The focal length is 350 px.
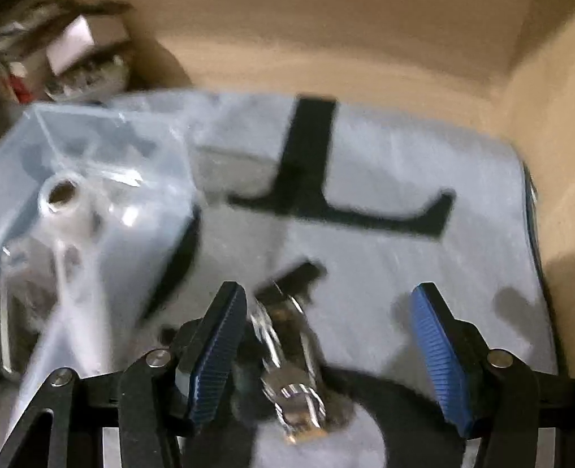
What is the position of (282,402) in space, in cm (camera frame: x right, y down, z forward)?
(-0.4, 9.1, 17.3)

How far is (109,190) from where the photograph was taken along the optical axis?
10.59 inches

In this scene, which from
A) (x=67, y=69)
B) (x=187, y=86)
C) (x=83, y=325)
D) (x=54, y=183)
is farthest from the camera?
(x=187, y=86)

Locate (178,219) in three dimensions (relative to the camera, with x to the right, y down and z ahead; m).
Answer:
(-0.082, -0.010, 0.255)

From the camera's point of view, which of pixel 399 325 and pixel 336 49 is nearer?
pixel 399 325

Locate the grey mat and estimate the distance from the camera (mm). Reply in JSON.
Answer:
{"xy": [449, 192], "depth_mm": 267}

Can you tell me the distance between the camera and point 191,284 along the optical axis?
0.227 meters

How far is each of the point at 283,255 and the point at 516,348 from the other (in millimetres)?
174

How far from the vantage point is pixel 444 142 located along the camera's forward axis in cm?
27.6

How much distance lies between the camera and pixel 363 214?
25.9cm

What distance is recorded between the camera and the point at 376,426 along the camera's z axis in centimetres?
17.1

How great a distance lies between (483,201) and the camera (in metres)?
0.253

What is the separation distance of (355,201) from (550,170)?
0.164 metres

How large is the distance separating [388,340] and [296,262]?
80mm

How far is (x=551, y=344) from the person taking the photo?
0.590ft

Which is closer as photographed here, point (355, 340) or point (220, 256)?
point (355, 340)

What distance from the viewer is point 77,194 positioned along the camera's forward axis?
0.220 metres

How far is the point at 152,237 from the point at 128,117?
3.46 inches
